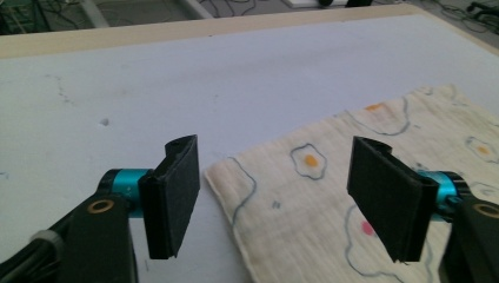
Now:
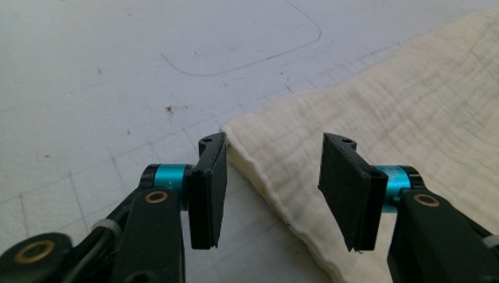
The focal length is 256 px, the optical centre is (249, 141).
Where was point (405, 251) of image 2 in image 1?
on the gripper
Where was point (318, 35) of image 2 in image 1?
hidden
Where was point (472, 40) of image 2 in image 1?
out of view
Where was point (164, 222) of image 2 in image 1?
on the gripper
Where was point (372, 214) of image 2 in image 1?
on the gripper
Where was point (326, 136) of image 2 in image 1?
on the gripper
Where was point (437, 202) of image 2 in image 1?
on the gripper
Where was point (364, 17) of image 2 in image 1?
[449, 145]
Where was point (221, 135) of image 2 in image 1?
on the gripper
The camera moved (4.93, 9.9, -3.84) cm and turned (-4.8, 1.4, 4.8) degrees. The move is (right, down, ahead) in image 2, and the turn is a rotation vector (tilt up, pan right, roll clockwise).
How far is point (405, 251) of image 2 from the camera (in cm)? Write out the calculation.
In image 1: it moves with the camera, so can't triangulate
Estimated depth ≈ 6.5 cm
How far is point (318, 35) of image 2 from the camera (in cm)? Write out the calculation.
In image 1: hidden, so can't triangulate
Estimated depth ≈ 23.0 cm
